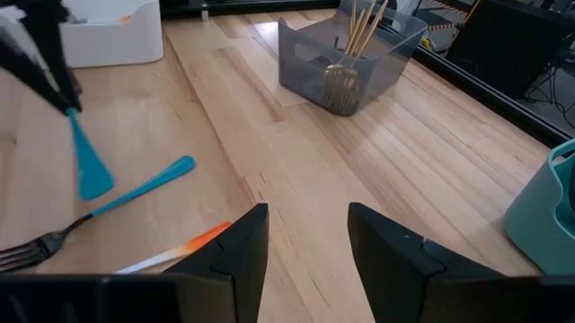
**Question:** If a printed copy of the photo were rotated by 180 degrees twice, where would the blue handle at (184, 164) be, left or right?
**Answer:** left

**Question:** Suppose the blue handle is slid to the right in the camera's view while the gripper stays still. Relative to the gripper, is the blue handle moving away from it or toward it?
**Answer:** toward it

